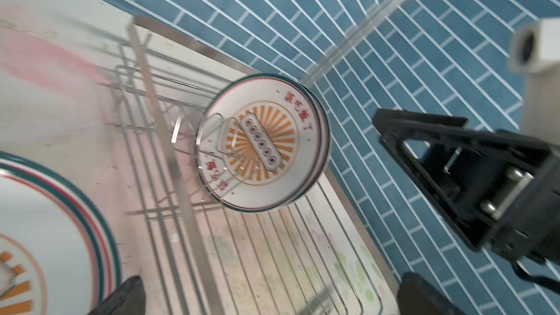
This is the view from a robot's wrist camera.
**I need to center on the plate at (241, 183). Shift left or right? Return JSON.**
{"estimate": "left"}

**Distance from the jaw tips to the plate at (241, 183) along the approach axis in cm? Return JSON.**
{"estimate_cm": 22.5}

